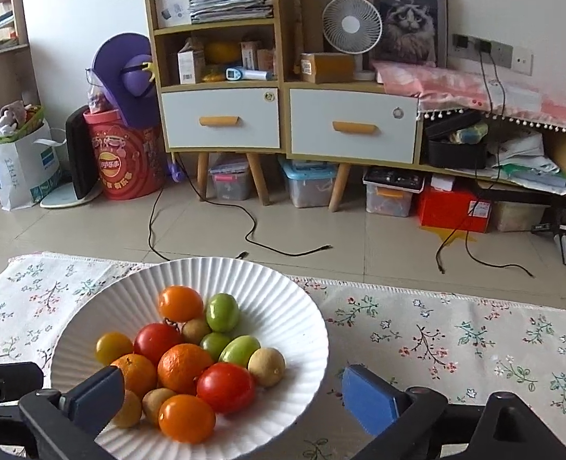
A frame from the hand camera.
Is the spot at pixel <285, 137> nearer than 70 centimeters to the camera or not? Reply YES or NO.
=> NO
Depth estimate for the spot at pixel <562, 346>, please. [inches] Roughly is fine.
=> Looks like 12 inches.
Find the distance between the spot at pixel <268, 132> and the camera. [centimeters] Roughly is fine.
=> It's about 110 centimeters away.
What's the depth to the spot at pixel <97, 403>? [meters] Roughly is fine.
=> 0.10 meters.
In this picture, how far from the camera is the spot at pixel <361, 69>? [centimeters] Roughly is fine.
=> Its depth is about 112 centimeters.
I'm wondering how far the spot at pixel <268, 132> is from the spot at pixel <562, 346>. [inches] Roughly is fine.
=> Around 37 inches, point to point.
